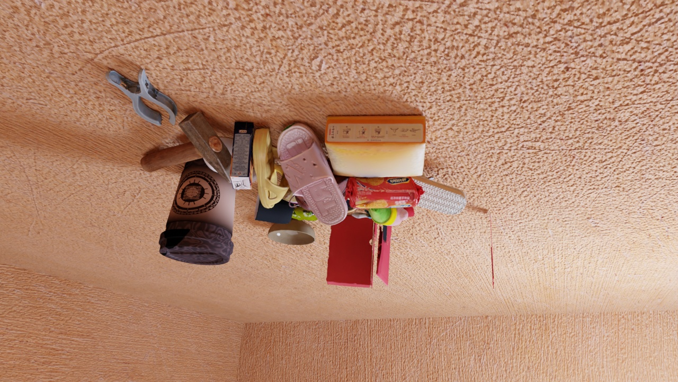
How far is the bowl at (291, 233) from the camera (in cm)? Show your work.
Opposite edges: (268, 233), (315, 233)
Real size ~ 15.0 cm
Size in the image = 315 - 268 = 47 px
Focal length ~ 490 px
Depth = focal length * real size / size in the image = 490 * 15.0 / 47 = 156.4 cm
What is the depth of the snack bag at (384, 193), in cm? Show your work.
Opposite edges: (344, 192), (423, 193)
Real size ~ 17.6 cm
Size in the image = sqrt((423 - 344)**2 + (193 - 192)**2) = 79 px
Depth = focal length * real size / size in the image = 490 * 17.6 / 79 = 109.2 cm
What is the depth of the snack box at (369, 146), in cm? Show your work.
Opposite edges: (325, 145), (425, 145)
Real size ~ 20.5 cm
Size in the image = 425 - 325 = 100 px
Depth = focal length * real size / size in the image = 490 * 20.5 / 100 = 100.5 cm
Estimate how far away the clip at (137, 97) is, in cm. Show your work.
Opposite edges: (110, 70), (160, 125)
Real size ~ 14.1 cm
Size in the image = sqrt((160 - 110)**2 + (125 - 70)**2) = 74 px
Depth = focal length * real size / size in the image = 490 * 14.1 / 74 = 93.4 cm
